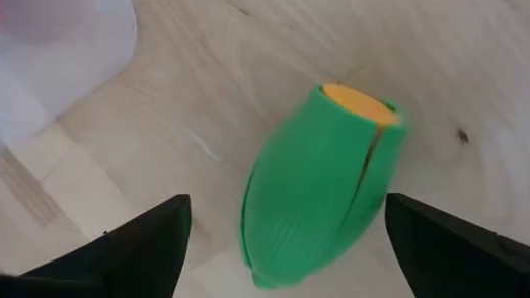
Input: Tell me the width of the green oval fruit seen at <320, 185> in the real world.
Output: 4.7 centimetres
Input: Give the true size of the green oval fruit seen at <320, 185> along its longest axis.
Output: 8.2 centimetres
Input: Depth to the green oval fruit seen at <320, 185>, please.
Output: 10.6 centimetres
